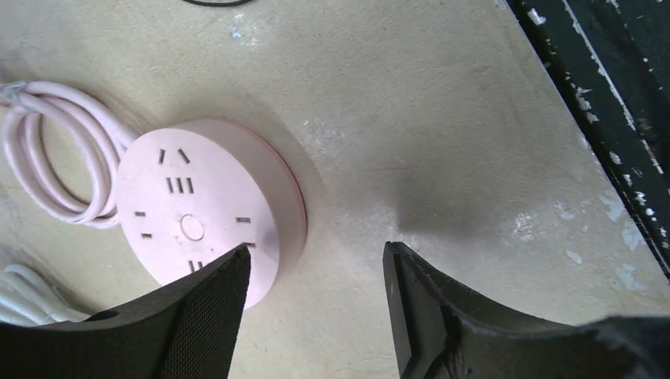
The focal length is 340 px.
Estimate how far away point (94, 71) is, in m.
0.195
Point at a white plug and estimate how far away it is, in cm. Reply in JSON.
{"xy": [210, 197], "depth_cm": 15.8}
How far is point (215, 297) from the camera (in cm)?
9.9
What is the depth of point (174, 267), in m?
0.183
